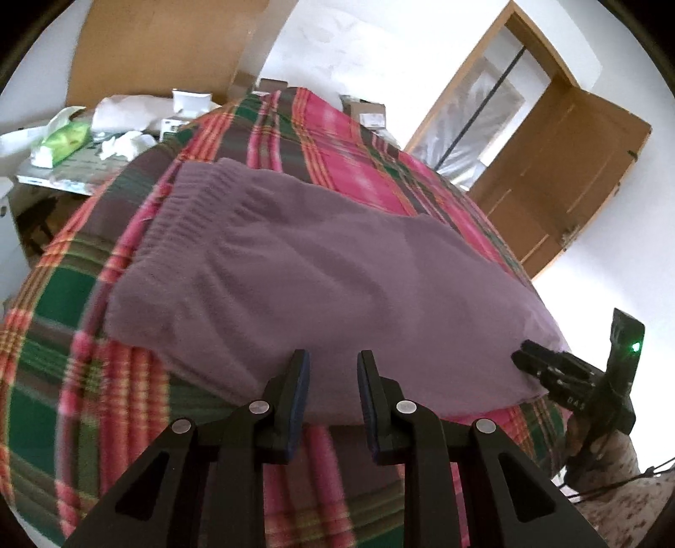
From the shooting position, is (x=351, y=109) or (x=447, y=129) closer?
(x=351, y=109)

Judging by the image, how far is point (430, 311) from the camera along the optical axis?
0.646 feet

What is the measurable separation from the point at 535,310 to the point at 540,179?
1.537 metres

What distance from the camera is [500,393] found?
17.9cm

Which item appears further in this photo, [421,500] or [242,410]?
[242,410]

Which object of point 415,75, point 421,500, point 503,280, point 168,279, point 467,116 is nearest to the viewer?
point 421,500

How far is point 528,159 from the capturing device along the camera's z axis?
1300 millimetres

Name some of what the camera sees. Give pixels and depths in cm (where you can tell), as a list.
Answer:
- open wooden door [561, 185]
- green tissue pack [63, 141]
- purple fleece garment [320, 269]: 15.9 cm
- cluttered side table [71, 160]

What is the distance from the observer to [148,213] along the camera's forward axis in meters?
0.139

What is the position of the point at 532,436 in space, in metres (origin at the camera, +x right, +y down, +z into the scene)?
(0.194, 0.145, 0.171)

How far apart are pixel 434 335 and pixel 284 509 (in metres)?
0.151

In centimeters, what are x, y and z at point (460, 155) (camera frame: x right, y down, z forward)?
(97.9, -105.5, 168.1)

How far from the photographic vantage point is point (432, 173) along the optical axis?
64.3cm

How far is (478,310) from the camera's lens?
0.234 meters

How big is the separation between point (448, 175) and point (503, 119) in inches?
28.50

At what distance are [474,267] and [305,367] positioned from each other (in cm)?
26.5

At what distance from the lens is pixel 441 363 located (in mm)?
169

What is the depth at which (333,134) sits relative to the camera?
0.453 metres
